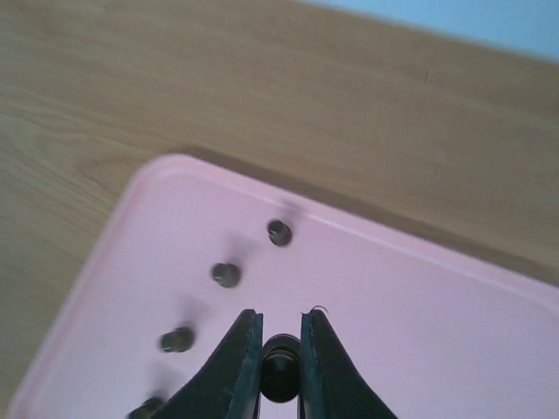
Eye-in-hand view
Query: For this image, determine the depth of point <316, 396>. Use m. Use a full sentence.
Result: Point <316, 396> lies at roughly 0.056 m from the camera.
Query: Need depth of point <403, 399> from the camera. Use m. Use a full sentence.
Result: From where the picture was taken, point <403, 399> is about 0.195 m away.
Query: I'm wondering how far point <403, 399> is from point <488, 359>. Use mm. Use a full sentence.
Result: As the crow flies, point <488, 359> to point <403, 399> is 54 mm.
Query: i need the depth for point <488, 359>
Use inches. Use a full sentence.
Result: Looking through the camera, point <488, 359> is about 7.7 in away.
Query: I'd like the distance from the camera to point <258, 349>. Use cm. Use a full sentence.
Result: The range from the camera to point <258, 349> is 7.9 cm.
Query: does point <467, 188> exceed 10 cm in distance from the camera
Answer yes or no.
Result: Yes.
